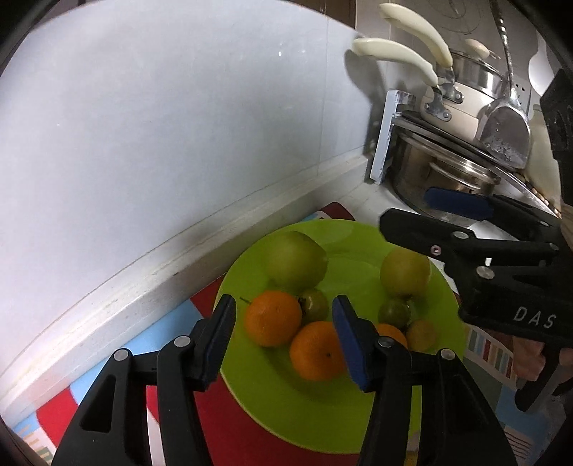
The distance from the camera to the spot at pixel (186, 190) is 148 millimetres.
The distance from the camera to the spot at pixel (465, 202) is 119 millimetres.
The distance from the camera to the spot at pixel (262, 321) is 135 millimetres.
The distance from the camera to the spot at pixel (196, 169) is 145 millimetres.
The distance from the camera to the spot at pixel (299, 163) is 231 millimetres.
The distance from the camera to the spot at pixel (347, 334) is 83 millimetres.
